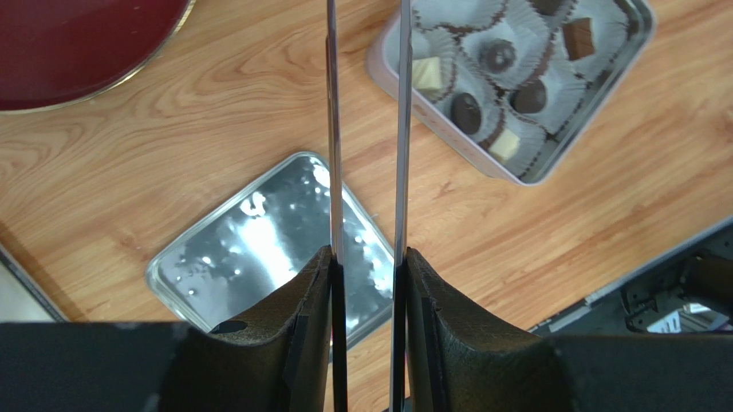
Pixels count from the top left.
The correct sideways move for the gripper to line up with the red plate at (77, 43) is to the left.
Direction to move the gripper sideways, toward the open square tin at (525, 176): right.
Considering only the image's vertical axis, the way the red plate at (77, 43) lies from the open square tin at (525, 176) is up.
